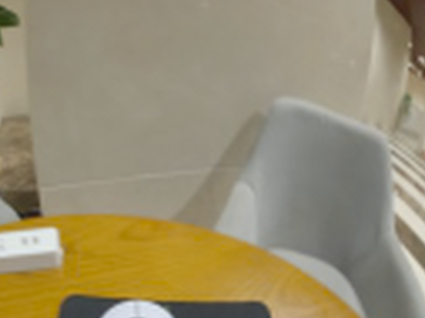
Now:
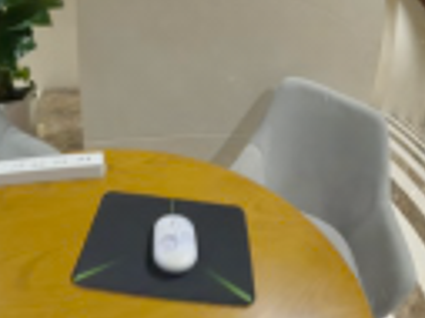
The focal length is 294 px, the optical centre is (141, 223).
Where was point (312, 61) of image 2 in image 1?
[303, 78]
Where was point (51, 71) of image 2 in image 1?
[9, 97]
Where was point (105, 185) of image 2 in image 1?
[64, 281]
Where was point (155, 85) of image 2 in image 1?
[123, 114]
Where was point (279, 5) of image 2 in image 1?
[269, 13]
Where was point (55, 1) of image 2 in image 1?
[10, 19]
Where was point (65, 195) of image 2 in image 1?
[6, 302]
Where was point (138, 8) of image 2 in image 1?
[103, 17]
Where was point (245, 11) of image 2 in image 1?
[232, 20]
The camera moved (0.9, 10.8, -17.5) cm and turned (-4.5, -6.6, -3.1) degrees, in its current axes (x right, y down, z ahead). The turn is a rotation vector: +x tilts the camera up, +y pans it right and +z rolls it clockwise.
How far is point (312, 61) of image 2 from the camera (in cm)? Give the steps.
Same point in image 1: (303, 78)
Lens distortion: too large to triangulate
Depth by eye ≈ 91.0 cm
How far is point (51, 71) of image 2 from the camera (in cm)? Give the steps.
Same point in image 1: (9, 97)
Lens distortion: too large to triangulate
Depth by eye ≈ 309.6 cm
